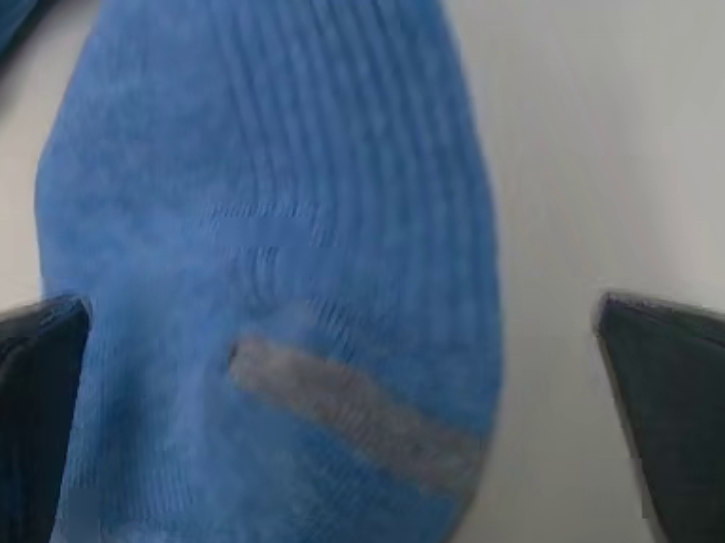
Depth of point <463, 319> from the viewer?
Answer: ~9.8 cm
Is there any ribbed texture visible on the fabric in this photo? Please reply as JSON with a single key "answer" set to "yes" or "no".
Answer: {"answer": "yes"}
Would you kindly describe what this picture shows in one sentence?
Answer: A blue knitted sock with a grey stripe lies on a pale surface, with dark gripper fingers visible at the left and right edges.
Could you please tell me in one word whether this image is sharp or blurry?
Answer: Blurry
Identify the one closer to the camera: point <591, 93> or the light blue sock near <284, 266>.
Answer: The light blue sock near <284, 266>
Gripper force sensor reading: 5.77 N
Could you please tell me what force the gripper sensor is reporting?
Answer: The gripper force sensor is reporting 5.77 N.
